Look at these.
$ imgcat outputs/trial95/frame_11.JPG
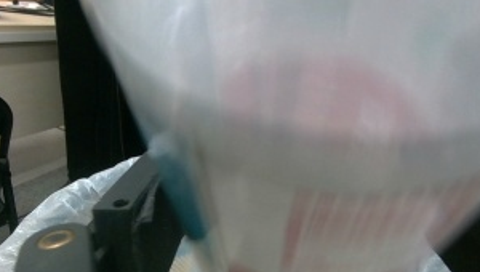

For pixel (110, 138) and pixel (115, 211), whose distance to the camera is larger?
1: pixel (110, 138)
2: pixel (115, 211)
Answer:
1
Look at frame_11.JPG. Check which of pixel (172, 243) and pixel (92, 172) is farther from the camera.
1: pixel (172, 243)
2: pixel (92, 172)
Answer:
2
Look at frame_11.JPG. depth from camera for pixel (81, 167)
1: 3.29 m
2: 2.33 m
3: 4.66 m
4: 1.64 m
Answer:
4
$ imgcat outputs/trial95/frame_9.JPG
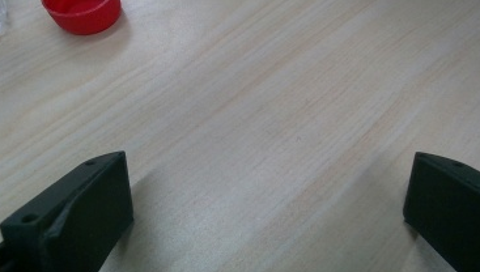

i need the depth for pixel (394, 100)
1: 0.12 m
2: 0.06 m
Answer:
1
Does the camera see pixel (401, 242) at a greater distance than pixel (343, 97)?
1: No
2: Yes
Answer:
1
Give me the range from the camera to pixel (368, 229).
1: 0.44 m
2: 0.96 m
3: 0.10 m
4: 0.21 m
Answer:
3
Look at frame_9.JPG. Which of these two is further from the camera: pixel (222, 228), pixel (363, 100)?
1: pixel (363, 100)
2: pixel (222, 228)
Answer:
1
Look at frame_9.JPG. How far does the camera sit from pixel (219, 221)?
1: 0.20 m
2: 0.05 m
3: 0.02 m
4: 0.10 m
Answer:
4
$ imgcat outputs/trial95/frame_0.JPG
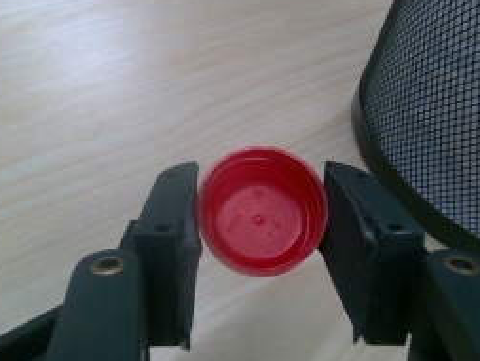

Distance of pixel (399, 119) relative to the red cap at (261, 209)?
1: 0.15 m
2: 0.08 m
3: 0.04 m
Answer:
1
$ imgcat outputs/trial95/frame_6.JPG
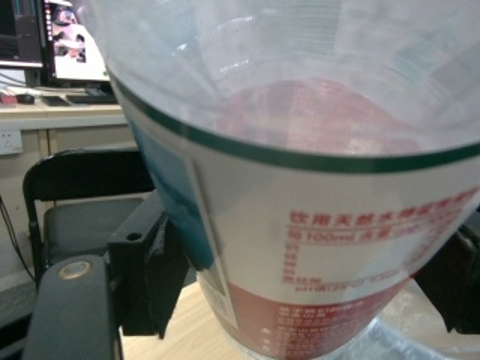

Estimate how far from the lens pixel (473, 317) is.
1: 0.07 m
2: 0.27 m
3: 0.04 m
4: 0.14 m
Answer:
1
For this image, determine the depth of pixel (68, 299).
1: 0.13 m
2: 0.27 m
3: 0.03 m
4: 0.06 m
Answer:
4
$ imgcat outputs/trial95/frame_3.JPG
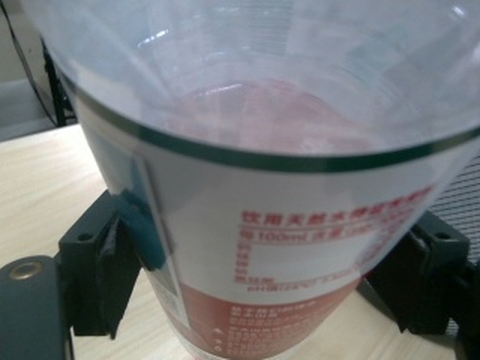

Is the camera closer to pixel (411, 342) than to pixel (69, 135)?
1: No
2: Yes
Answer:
2
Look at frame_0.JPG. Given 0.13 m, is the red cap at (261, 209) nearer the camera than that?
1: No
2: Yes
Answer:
2
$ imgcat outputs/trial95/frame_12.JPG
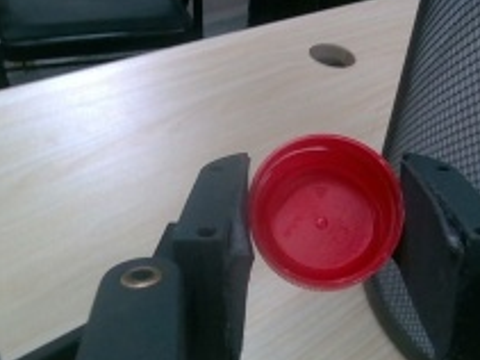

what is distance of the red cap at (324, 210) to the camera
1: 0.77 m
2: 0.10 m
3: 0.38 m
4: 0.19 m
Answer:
2
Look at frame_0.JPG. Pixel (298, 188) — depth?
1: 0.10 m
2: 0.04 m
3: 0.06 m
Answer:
1
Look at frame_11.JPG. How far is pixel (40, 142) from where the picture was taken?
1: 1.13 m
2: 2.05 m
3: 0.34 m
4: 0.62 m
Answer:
2
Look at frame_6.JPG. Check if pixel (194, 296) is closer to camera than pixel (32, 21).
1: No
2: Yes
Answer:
2
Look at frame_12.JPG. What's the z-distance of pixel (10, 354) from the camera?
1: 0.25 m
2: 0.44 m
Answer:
1
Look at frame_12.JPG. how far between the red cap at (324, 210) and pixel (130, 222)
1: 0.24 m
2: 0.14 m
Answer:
1
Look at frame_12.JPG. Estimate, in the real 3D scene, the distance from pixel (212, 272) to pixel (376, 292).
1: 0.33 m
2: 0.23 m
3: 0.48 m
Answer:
2
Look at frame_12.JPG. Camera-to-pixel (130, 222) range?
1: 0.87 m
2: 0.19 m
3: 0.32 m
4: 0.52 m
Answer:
3
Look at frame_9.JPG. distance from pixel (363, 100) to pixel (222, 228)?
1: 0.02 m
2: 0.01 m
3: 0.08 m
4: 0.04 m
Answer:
3
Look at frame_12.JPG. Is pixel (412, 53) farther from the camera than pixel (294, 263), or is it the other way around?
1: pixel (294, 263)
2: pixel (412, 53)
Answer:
2
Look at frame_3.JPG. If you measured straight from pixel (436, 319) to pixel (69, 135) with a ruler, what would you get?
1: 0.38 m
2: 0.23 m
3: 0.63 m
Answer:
1
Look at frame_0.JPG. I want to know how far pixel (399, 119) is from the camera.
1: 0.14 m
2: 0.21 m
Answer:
2
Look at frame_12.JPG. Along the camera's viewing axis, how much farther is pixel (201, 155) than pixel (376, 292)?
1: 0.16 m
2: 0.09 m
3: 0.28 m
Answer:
2
